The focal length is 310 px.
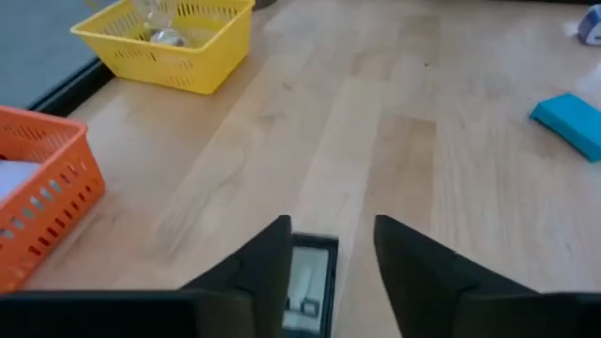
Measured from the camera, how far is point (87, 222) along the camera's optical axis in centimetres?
22.0

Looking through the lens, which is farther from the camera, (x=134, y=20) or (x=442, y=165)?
(x=134, y=20)

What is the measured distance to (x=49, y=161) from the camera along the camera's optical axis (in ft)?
0.61

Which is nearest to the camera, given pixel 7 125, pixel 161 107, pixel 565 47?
pixel 7 125

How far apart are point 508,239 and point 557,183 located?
7.0 cm

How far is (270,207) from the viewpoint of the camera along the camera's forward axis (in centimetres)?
22.2

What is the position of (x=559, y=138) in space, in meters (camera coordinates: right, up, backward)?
(0.215, 0.028, -0.252)

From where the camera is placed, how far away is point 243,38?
328 mm

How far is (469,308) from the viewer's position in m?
0.06

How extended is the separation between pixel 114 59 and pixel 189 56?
0.333 ft

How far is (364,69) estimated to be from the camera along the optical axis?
1.078 ft

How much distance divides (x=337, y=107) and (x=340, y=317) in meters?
0.19

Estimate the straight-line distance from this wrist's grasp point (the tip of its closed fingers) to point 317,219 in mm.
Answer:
105

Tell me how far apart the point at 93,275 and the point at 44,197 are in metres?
0.06

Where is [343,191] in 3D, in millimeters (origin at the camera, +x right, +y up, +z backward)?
(30, -14, -228)

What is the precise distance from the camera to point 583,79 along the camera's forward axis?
30.0 centimetres

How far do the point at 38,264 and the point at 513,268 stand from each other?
0.30 meters

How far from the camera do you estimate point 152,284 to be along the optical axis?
18.9 centimetres

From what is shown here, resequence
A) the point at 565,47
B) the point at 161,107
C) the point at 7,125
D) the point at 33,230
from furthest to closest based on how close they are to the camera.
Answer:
1. the point at 565,47
2. the point at 161,107
3. the point at 7,125
4. the point at 33,230

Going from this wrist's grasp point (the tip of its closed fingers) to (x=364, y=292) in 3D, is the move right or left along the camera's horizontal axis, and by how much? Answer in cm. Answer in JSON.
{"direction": "right", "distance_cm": 2.7}

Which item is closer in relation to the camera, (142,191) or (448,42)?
(142,191)

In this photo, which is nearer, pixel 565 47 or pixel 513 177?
pixel 513 177

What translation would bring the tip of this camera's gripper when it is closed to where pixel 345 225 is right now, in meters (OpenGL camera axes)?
(0.019, -0.018, -0.100)

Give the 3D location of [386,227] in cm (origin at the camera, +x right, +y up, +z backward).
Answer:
(2.6, -1.7, -9.4)

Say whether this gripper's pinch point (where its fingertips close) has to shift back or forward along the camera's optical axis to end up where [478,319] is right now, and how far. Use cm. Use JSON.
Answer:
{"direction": "back", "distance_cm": 5.7}

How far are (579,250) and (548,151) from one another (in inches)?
3.45

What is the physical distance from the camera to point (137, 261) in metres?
0.20
